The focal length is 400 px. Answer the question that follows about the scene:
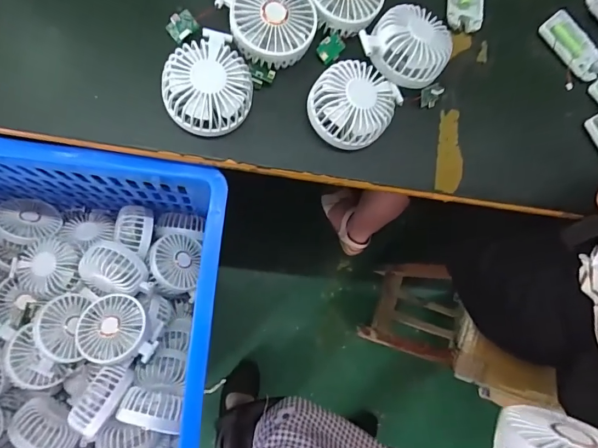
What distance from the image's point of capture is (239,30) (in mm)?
391

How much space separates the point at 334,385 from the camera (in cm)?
110.3

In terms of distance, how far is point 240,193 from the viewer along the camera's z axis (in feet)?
3.508

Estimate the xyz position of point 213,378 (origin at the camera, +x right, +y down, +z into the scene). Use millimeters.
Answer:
(-221, 397, 1028)

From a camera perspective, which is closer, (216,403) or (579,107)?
(579,107)

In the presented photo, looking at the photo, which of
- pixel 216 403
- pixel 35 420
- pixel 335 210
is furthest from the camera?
pixel 335 210

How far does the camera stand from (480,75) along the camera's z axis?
51.2 cm

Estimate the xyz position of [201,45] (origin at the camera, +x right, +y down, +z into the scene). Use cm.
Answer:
(-9.4, -17.1, 37.9)

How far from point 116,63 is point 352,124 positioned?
0.272 meters

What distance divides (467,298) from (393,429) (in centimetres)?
59.0

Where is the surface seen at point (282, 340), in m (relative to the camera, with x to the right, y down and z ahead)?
(-0.045, 0.315, 1.079)

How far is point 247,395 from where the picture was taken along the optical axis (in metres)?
1.008

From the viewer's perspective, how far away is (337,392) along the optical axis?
110.2 centimetres

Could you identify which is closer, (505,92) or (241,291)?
(505,92)

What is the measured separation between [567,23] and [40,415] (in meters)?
0.865

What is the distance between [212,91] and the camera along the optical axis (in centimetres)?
37.3

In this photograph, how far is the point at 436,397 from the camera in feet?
3.330

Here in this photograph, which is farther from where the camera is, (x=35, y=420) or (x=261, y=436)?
(x=261, y=436)

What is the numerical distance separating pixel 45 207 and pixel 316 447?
0.552m

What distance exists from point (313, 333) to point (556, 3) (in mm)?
875

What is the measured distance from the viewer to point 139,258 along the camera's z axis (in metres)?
0.550

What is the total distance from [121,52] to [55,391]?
487 mm

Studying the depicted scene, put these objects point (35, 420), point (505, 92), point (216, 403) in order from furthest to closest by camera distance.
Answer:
point (216, 403), point (505, 92), point (35, 420)
